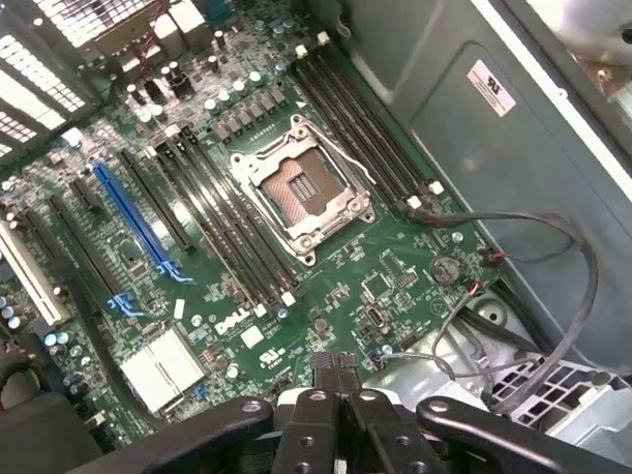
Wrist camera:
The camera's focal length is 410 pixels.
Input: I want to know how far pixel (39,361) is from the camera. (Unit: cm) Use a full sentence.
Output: Measured from the camera, pixel (39,361) is 26.3 cm away.
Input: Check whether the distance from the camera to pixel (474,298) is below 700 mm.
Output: yes
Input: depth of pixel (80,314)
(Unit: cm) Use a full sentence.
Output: The camera is separated from pixel (80,314) by 29.3 cm.
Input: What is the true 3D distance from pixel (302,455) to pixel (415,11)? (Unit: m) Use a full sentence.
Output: Measured in 3D, the distance from pixel (302,455) to pixel (415,11) is 0.238 m.
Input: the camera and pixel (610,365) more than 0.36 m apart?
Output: no
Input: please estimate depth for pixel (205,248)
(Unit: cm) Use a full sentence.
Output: Seen from the camera, pixel (205,248) lies at a depth of 30.4 cm.
